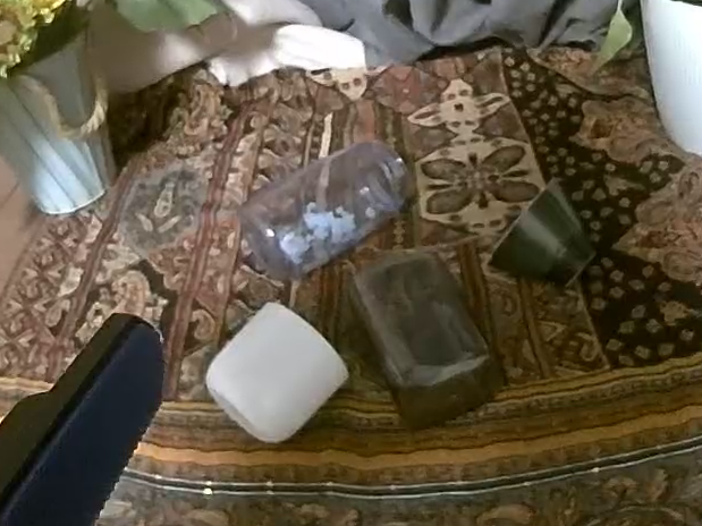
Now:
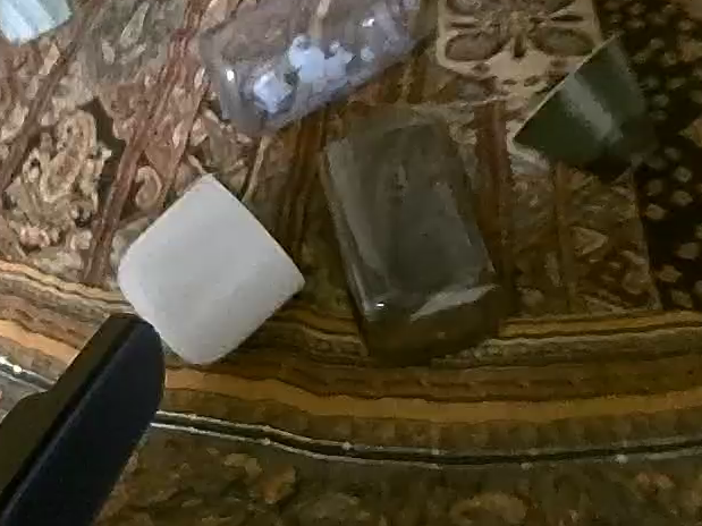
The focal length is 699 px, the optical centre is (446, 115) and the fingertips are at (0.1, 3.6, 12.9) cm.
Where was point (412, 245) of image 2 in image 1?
[426, 337]
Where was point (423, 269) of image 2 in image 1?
[436, 353]
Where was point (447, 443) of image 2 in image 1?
[467, 477]
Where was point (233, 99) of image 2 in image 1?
[270, 252]
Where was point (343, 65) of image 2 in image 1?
[350, 222]
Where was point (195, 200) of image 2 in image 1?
[262, 319]
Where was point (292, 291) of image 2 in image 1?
[339, 384]
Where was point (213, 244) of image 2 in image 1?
[279, 351]
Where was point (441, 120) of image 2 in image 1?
[431, 256]
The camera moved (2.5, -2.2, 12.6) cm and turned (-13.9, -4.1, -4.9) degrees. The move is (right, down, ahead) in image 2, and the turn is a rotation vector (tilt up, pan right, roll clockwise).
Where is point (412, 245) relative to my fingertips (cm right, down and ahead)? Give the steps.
In image 1: (426, 337)
Lens distortion: too large to triangulate
Depth ≈ 28.6 cm
Right of the camera = (x - centre x) · depth / focal length = (412 - 446) · 28.6 / 699 = -1.4 cm
Down from the camera = (y - centre y) · depth / focal length = (245 - 115) · 28.6 / 699 = 5.3 cm
Offset = (right, down, depth) - fingertips = (-1.4, 5.3, 28.6) - (0.1, 3.6, 12.9) = (-1.5, 1.7, 15.7) cm
Would closing now pinch that exact spot? no
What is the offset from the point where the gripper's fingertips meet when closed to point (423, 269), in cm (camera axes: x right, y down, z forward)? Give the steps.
In image 1: (436, 353)
Lens distortion: too large to triangulate
Depth ≈ 27.7 cm
Right of the camera = (x - centre x) · depth / focal length = (423 - 446) · 27.7 / 699 = -0.9 cm
Down from the camera = (y - centre y) · depth / focal length = (269 - 115) · 27.7 / 699 = 6.1 cm
Offset = (right, down, depth) - fingertips = (-0.9, 6.1, 27.7) - (0.1, 3.6, 12.9) = (-1.0, 2.5, 14.8) cm
Would closing now pinch that exact spot? no
